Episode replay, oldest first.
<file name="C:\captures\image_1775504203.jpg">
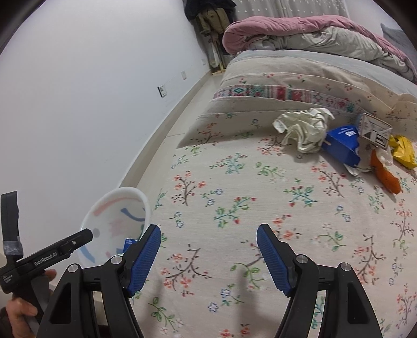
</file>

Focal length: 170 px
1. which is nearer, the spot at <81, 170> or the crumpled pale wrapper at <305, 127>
the crumpled pale wrapper at <305, 127>
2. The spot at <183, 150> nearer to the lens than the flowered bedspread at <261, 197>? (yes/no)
no
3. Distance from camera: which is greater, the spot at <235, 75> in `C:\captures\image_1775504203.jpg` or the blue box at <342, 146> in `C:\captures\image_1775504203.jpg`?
the spot at <235, 75> in `C:\captures\image_1775504203.jpg`
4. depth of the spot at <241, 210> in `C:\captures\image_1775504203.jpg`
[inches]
7.2 in
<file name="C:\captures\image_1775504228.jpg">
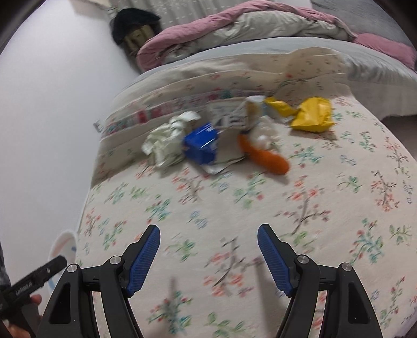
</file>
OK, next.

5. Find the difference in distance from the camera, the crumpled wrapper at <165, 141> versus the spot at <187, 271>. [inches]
3.5 in
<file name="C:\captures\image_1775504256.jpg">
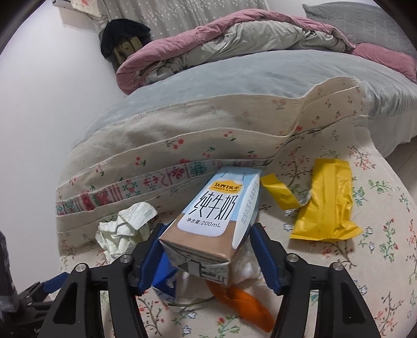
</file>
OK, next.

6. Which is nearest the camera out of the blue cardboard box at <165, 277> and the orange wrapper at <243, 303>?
the orange wrapper
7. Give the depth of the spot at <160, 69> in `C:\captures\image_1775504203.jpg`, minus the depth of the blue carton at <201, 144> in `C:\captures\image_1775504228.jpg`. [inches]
34.1 in
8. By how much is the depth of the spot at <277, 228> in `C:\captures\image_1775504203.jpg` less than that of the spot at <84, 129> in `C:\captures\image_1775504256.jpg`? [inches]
33.6 in
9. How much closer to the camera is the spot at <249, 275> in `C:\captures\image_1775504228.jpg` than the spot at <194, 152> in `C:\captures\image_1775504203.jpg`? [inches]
6.7 in
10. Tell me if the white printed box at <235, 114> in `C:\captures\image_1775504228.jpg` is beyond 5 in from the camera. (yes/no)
yes
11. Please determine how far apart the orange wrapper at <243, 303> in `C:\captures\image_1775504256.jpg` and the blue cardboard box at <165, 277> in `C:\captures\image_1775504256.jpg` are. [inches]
2.7 in
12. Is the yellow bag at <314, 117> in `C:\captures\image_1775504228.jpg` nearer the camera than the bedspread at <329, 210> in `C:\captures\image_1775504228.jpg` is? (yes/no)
no
